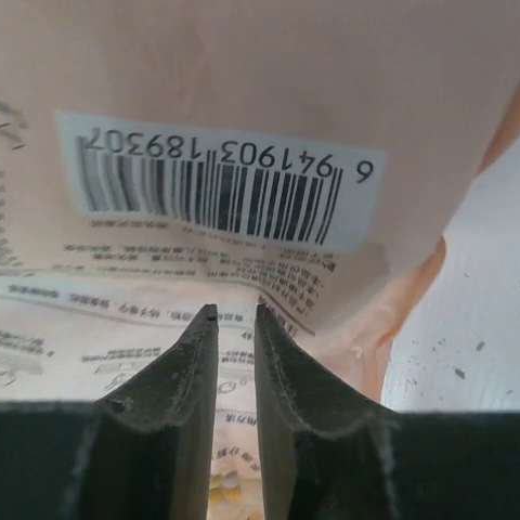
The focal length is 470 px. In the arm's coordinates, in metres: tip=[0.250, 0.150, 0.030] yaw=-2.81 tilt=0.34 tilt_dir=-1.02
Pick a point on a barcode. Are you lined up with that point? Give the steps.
Barcode: at (223, 184)
Going straight down, the gripper lands at: (238, 294)
Offset right in the picture ~ -0.002 m
Offset up in the picture ~ 0.049 m
Picture right, in the arm's axes = (cos(yaw), sin(yaw)) = (cos(-2.81), sin(-2.81)) = (-0.946, -0.326)
Picture up, in the arm's axes = (-sin(yaw), cos(yaw)) = (0.326, -0.946)
Move = offset right * picture right + offset up * picture up = -0.002 * (-0.946, -0.326) + 0.049 * (0.326, -0.946) = (0.018, -0.046) m
Goal = tip + move = (0.250, 0.150) + (0.018, -0.046) = (0.268, 0.104) m
Distance to move = sqrt(0.018**2 + (-0.046)**2) = 0.049 m
Lined up (within 0.02 m)? 0.049 >= 0.02, so no
